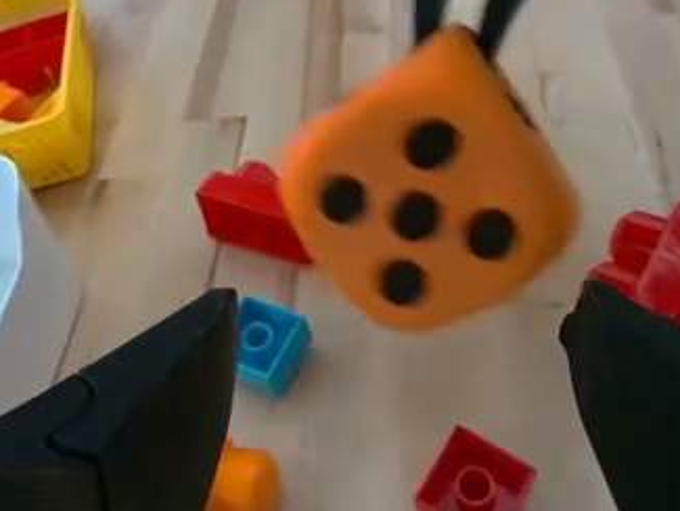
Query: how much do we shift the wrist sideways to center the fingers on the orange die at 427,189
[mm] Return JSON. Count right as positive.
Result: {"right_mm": 16}
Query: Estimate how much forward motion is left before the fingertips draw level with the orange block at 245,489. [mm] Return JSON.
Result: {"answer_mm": 97}
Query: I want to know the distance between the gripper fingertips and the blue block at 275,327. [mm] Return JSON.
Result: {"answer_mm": 193}
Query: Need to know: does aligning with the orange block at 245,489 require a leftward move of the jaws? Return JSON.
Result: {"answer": true}
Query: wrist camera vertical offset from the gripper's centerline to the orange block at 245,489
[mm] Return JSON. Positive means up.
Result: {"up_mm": -128}
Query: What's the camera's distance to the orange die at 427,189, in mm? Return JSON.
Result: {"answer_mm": 199}
